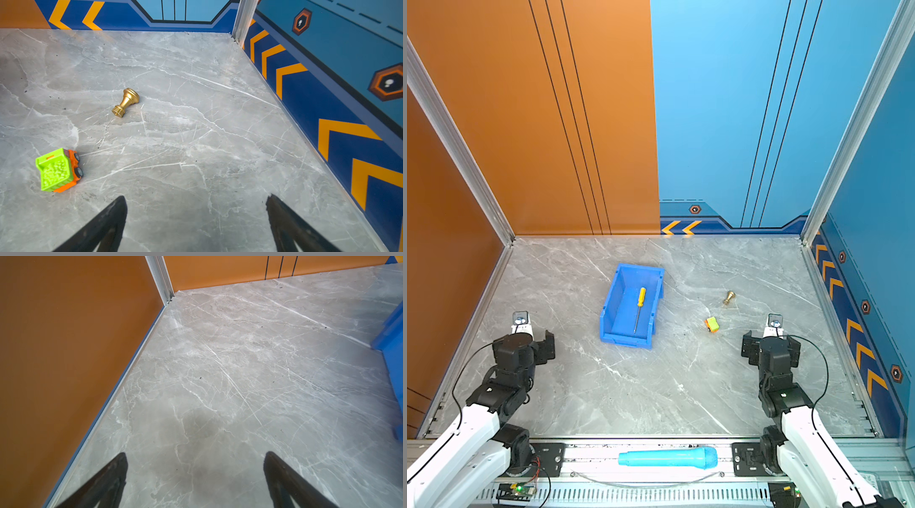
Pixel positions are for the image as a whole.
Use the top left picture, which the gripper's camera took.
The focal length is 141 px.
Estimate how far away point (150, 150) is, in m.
0.212
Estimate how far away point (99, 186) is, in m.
0.178
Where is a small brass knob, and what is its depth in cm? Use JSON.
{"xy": [126, 102], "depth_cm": 24.0}
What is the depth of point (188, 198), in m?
0.181
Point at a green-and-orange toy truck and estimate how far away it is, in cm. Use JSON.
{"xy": [59, 170], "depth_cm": 15.7}
